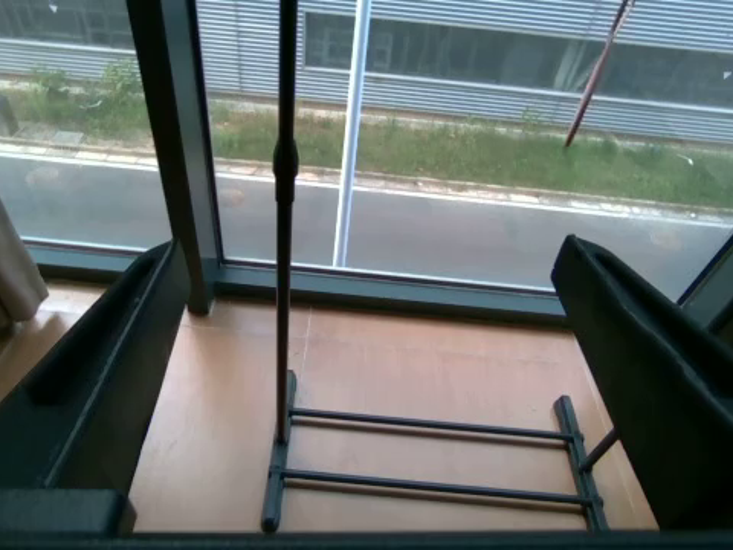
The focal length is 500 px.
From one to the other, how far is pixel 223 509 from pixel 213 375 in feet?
0.95

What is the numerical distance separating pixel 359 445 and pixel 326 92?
0.76m

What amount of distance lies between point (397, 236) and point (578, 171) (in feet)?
1.52

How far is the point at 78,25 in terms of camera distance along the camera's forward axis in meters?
1.01

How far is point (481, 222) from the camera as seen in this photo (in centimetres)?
132.7

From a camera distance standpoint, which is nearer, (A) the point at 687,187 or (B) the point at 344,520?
(B) the point at 344,520

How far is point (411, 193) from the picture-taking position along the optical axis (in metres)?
1.27

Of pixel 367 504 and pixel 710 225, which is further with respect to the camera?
pixel 710 225

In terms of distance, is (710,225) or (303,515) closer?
(303,515)

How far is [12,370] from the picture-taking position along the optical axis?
1054 millimetres

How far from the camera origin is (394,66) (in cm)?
107.2

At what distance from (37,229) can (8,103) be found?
1.206 feet

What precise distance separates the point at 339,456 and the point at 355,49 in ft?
2.76

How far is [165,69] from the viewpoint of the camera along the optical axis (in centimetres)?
84.2

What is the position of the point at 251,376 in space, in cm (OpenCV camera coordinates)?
(-25.4, 22.3, 108.9)

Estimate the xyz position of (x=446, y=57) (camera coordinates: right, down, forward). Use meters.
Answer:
(0.166, -0.455, 1.054)

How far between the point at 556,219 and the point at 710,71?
43.9cm

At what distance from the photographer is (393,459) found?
1.00 m

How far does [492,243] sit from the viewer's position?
137.3cm

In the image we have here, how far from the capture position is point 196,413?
3.335 ft

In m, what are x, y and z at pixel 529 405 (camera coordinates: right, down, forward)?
(0.357, 0.288, 1.121)
